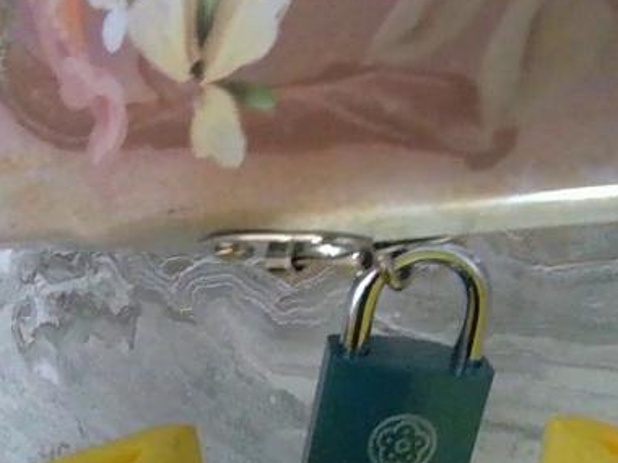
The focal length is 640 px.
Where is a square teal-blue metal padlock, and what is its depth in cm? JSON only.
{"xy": [400, 400], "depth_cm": 8.2}
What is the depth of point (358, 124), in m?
0.057
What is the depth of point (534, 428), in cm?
13.3
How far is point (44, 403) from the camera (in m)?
0.272
